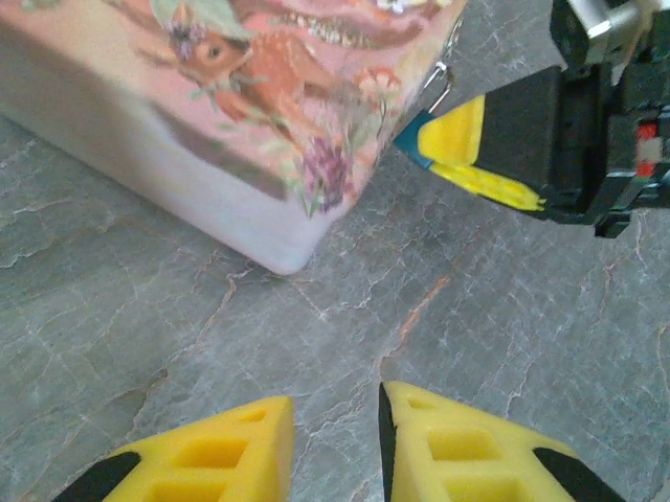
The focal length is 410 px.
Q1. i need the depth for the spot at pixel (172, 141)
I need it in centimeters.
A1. 13.9 cm

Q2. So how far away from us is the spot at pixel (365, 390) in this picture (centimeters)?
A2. 22.6 cm

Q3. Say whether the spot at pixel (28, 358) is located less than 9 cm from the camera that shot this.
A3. Nope

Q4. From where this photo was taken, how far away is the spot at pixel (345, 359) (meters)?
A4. 0.227 m

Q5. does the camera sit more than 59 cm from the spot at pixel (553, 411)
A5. Nope

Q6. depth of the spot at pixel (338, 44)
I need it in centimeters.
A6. 15.6 cm

